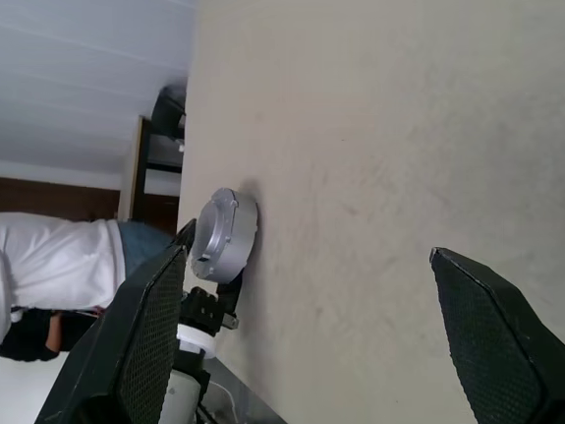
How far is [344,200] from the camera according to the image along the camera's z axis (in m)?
0.247

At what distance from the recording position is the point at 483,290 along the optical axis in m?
0.081

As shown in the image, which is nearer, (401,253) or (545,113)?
(545,113)

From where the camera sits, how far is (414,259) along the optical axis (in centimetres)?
19.1

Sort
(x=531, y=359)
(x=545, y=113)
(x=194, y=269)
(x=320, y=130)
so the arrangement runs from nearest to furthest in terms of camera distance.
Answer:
1. (x=531, y=359)
2. (x=545, y=113)
3. (x=320, y=130)
4. (x=194, y=269)

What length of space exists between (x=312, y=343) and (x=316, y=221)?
0.083 m

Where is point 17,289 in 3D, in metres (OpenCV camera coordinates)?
(-0.681, 0.200, 0.958)

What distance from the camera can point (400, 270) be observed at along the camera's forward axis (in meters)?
0.198

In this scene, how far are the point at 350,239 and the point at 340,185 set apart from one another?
3.7 cm

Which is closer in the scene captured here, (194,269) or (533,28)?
(533,28)

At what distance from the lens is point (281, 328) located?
309 millimetres

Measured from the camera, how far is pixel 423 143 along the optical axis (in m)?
0.193

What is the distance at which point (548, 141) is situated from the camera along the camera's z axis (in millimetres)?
139

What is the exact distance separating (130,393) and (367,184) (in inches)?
7.34

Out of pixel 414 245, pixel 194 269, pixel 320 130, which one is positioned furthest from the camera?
pixel 194 269

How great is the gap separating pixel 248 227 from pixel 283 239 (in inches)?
1.87

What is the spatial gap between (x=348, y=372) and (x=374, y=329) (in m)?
0.036

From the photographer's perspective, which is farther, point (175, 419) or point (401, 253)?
point (175, 419)

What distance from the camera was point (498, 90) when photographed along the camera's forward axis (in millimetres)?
158

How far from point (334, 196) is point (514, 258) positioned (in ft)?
0.413

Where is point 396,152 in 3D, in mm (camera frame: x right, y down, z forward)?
(61, -32, 209)

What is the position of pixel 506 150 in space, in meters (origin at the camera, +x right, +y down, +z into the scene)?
(0.088, -0.024, 0.153)

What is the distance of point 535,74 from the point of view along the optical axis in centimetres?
14.5
